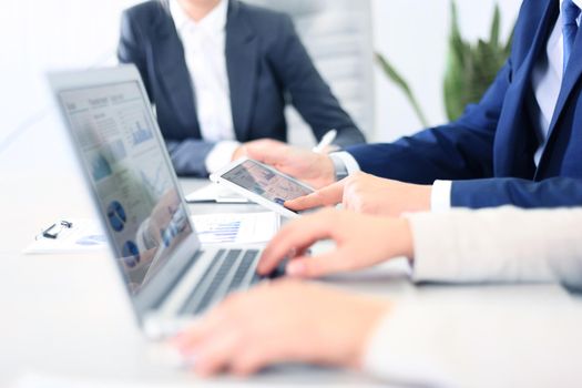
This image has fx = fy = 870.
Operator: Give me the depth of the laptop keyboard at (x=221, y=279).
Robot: Along the camera's viewing axis, the laptop keyboard at (x=221, y=279) is 91.9 cm out.
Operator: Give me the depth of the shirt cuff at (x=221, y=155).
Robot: Along the camera's viewing axis, the shirt cuff at (x=221, y=155) is 156.8 cm out.
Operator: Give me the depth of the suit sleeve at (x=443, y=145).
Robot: Along the camera's viewing axis, the suit sleeve at (x=443, y=145) is 143.6 cm out.
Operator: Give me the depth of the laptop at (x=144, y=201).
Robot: Along the camera's viewing axis, the laptop at (x=144, y=201) is 94.9 cm out.
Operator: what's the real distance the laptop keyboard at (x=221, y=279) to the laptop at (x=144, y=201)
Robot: The distance separating the laptop keyboard at (x=221, y=279) and the laptop at (x=144, y=201) is roughly 12.3 cm.
